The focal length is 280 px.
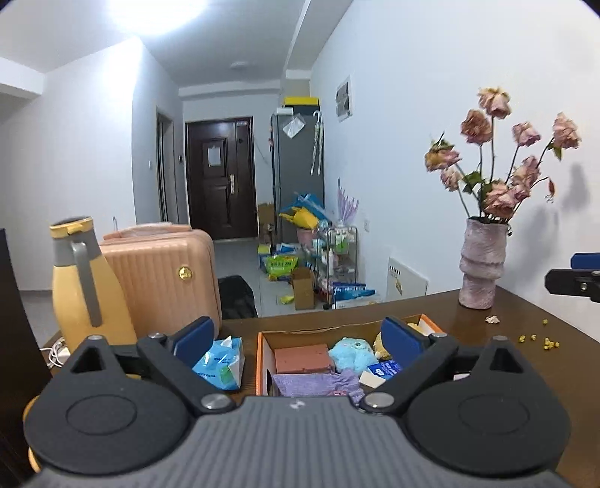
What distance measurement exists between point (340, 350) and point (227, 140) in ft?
15.21

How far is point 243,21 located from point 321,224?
2241 mm

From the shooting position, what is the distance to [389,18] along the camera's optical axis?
117.9 cm

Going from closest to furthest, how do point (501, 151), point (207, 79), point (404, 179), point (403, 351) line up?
point (403, 351)
point (501, 151)
point (404, 179)
point (207, 79)

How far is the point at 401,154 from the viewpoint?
1.42 meters

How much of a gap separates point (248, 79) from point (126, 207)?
9.479 feet

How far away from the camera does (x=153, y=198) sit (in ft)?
9.78

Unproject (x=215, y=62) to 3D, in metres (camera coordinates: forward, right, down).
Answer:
(3.037, -1.130, -2.536)

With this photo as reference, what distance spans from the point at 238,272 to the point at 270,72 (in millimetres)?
2995

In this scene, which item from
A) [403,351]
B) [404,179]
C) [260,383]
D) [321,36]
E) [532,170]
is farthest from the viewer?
[321,36]

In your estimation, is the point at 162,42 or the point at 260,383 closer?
the point at 260,383

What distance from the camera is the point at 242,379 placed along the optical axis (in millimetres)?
468

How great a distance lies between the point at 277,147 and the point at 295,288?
161.7 cm

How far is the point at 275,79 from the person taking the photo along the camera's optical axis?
3926mm

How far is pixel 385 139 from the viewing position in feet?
5.19

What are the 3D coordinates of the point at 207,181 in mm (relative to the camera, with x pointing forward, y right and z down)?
(4537, -1559, -1193)

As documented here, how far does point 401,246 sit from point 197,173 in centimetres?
396.0

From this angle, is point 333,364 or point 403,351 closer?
point 403,351

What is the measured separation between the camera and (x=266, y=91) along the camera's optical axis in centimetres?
416.9

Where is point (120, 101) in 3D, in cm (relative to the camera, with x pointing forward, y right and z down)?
(207.8, -177.6, -148.9)

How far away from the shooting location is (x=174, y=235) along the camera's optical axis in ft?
1.71

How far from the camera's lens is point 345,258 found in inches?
89.90

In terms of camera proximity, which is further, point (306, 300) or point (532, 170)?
point (306, 300)
